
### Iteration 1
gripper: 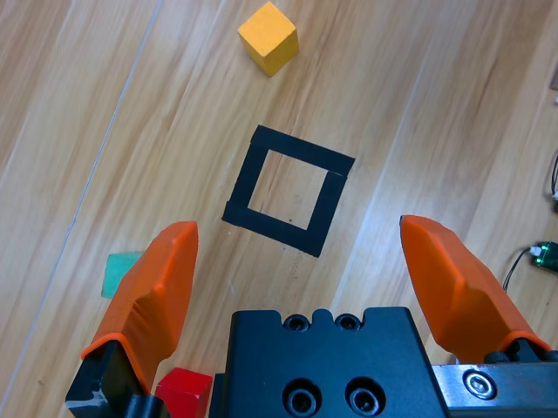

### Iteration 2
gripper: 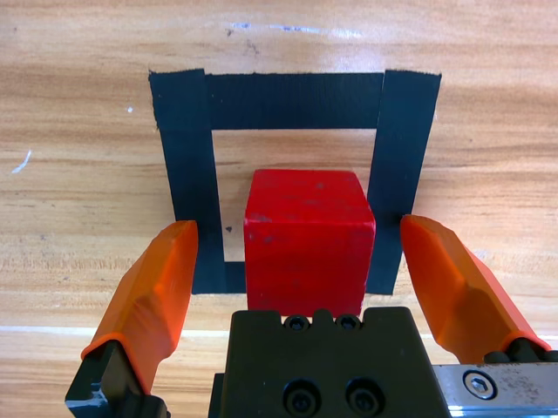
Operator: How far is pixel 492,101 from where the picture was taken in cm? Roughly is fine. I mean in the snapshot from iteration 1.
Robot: about 32 cm
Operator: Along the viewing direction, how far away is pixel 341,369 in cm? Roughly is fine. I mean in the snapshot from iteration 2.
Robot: about 7 cm

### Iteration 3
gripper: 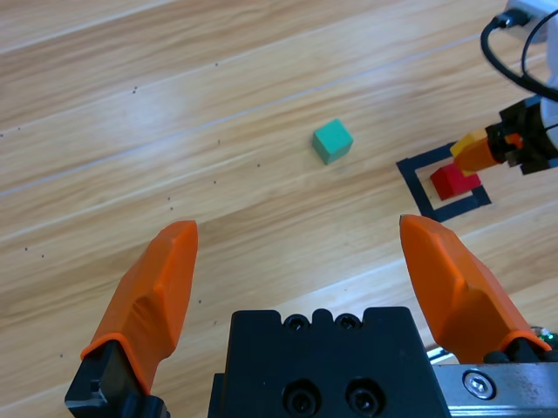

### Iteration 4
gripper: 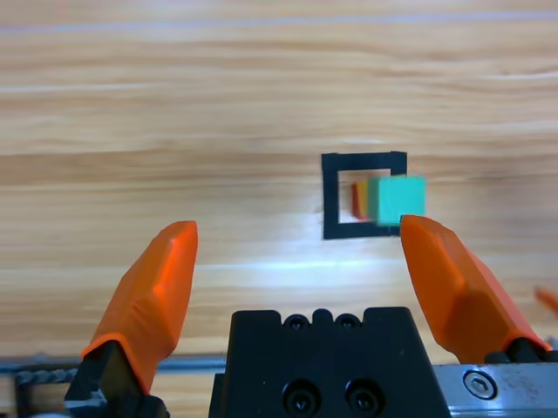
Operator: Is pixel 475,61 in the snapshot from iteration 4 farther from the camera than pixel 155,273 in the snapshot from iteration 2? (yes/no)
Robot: yes
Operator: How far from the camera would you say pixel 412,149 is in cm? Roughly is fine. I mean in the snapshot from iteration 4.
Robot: about 41 cm
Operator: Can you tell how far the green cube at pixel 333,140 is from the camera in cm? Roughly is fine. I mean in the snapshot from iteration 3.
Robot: about 46 cm
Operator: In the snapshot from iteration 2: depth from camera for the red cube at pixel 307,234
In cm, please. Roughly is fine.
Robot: about 10 cm
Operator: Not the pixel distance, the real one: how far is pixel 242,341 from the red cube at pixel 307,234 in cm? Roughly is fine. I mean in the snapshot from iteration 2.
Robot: about 4 cm
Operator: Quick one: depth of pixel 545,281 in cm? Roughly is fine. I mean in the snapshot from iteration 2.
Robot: about 16 cm
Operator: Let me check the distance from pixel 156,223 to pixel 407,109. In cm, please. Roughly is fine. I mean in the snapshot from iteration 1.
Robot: about 27 cm
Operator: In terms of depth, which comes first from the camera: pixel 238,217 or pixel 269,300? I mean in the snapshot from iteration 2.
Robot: pixel 269,300
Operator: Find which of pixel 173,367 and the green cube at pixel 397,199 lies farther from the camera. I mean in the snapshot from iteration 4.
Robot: pixel 173,367
